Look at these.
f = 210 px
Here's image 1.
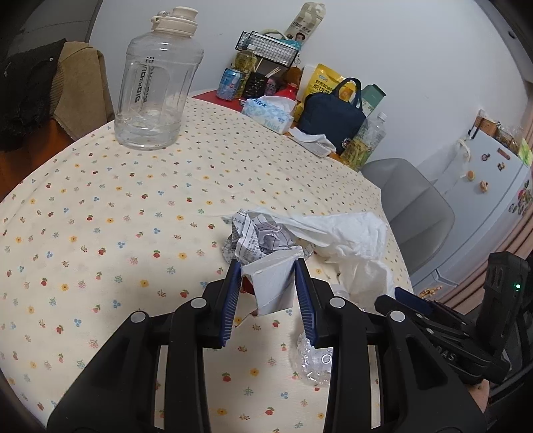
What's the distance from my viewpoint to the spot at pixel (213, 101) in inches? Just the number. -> 22.4
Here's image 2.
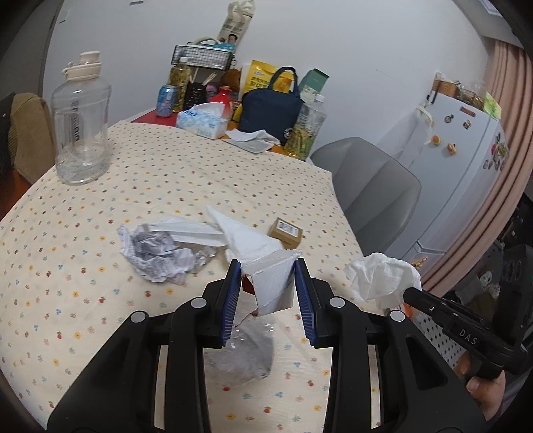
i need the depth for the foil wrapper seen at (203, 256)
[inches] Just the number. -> 8.6
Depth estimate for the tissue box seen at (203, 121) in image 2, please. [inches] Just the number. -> 20.2
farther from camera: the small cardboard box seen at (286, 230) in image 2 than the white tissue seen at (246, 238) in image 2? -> yes
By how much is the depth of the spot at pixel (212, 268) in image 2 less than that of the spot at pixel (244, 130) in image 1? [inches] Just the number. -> 9.1
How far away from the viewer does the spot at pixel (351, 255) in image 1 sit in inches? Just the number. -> 8.1
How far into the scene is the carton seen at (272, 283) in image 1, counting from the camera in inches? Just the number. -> 4.4
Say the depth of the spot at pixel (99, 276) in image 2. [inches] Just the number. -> 6.5
